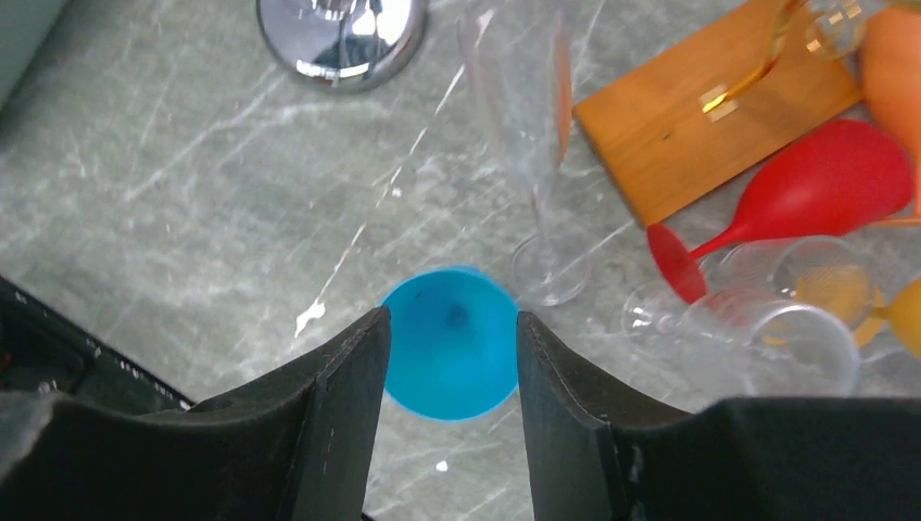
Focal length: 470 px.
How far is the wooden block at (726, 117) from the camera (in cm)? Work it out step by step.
Physical span ≈ 11.8 cm
Edges: (681, 42), (754, 163)
Span in pixels = √((754 - 681)² + (163 - 42)²) = 141 px
Depth = focal length · physical span / span in pixels = 470 · 11.8 / 141 = 39.3 cm
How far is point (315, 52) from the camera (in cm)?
40.7
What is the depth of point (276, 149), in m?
0.42
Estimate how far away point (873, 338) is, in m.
0.41
